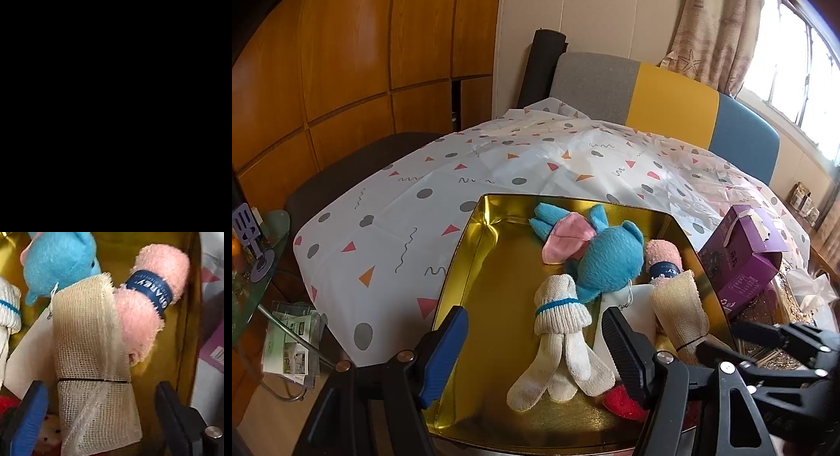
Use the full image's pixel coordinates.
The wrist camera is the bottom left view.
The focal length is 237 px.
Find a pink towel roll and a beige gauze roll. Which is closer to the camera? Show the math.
Pink towel roll: at (152, 292), depth: about 18.5 cm
Beige gauze roll: at (94, 361), depth: about 14.2 cm
Depths: 14.2 < 18.5
Answer: beige gauze roll
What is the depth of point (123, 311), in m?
0.175
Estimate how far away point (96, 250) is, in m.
0.280
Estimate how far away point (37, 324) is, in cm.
19.9
